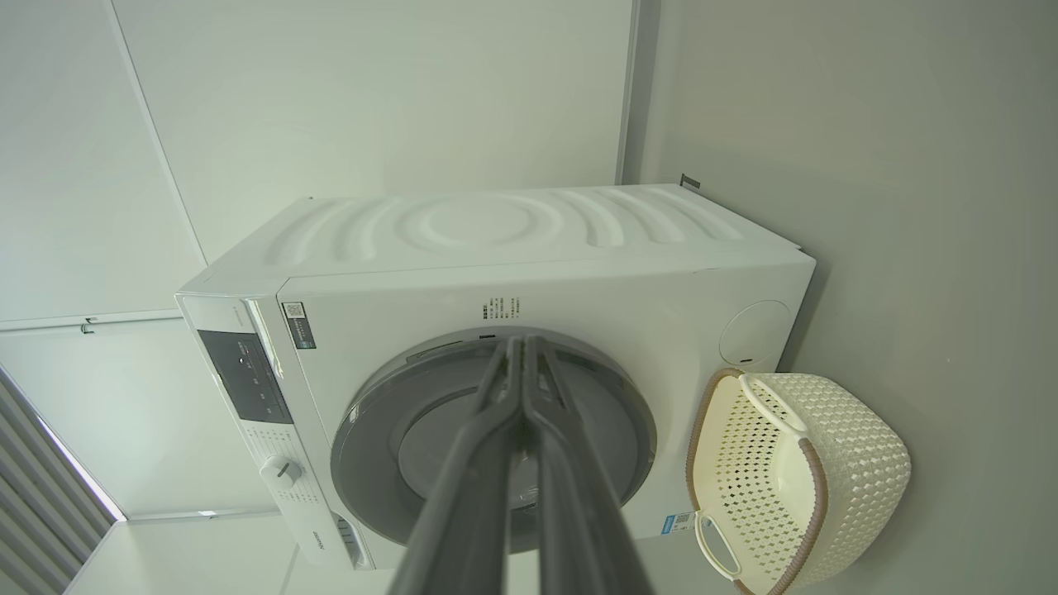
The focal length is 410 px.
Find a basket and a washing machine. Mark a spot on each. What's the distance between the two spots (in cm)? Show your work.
Basket: at (828, 453), depth ≈ 41.3 cm
Washing machine: at (354, 311), depth ≈ 46.2 cm
Gap across the image ≈ 53.2 cm
Depth gap = 46.2 − 41.3 = 4.9 cm
Distance = √(gap across the image² + depth gap²) = √(53.2² + 4.9²) = 53.4 cm
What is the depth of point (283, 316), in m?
0.455
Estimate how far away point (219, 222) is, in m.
1.004
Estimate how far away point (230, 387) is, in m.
0.499
